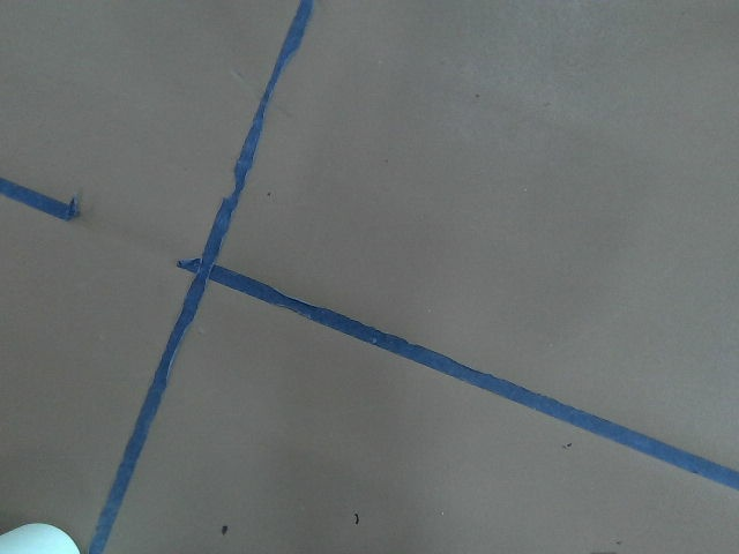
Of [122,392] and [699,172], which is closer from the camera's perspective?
[699,172]

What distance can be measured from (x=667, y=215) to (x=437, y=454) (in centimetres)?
19.7

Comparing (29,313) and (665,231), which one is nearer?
(665,231)

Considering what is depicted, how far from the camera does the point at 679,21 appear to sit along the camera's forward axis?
1.023ft

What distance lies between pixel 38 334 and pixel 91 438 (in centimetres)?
7.4

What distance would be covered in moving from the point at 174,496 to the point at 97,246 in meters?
0.165

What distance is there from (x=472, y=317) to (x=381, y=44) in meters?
0.174

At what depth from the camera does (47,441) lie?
339mm

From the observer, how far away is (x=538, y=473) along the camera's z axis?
319 millimetres

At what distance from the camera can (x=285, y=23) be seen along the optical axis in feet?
1.072

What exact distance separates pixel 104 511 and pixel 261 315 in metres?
0.161

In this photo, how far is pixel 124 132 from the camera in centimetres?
33.4

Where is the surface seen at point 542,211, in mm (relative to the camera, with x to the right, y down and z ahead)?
(102, -38, 318)

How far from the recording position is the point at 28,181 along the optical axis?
33.8 cm

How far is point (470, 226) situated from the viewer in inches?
12.63

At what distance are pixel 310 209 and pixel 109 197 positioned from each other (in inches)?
5.02

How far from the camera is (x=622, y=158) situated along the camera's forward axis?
1.032ft

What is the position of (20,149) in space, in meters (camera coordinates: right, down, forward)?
(-0.223, -0.080, 0.339)

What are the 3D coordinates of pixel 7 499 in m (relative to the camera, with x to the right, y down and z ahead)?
(-0.234, 0.144, 0.341)

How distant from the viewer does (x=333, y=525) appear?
0.328 m
